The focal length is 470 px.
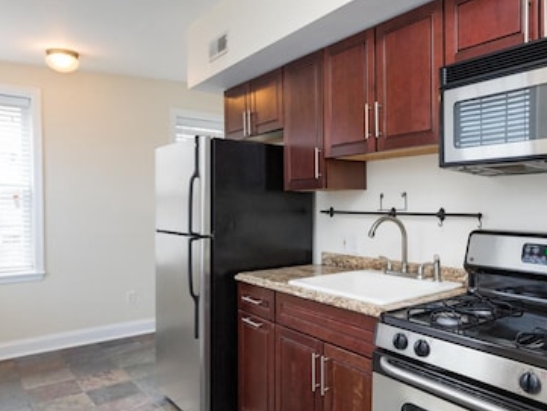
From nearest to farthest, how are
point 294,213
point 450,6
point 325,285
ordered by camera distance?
point 450,6, point 325,285, point 294,213

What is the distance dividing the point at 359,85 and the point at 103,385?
2.82m

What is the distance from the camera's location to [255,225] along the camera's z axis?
9.49 ft

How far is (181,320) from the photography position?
2.95 metres

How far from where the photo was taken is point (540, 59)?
1.46m

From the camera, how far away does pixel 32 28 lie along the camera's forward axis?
360 cm

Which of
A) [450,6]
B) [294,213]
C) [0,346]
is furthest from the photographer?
[0,346]

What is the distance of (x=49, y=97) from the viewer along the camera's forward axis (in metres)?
4.59

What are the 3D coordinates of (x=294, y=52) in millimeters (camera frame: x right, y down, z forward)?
(133, -860, 2687)

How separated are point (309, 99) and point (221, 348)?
59.3 inches

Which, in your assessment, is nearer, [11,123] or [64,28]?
[64,28]

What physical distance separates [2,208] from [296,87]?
304 centimetres

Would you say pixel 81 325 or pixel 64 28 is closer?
pixel 64 28

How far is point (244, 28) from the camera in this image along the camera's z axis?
281cm

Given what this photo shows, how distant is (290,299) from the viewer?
2.32 meters

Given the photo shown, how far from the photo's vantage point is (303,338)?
2212 millimetres

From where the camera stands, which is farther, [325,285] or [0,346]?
[0,346]

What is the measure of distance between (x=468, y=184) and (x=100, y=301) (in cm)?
382

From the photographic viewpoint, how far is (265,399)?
99.6 inches

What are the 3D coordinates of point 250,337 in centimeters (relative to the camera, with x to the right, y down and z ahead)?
(-11, 73, 267)

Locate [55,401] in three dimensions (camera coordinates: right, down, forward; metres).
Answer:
(-1.41, 1.30, 3.42)

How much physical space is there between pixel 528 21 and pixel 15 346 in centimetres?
461

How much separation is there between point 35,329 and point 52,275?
49 cm
